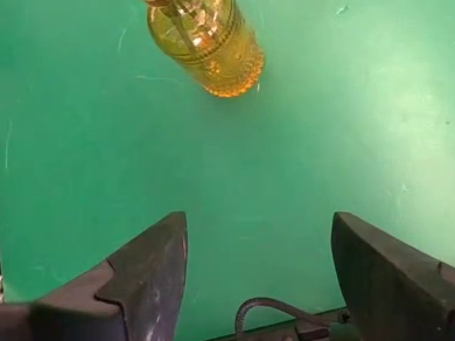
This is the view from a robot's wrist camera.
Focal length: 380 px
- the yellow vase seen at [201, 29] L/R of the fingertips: left
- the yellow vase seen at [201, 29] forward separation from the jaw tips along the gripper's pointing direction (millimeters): 142
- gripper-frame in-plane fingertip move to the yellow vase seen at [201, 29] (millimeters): 25 left / 52 up
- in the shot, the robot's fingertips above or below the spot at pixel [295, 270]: above
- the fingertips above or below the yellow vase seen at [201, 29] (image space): below
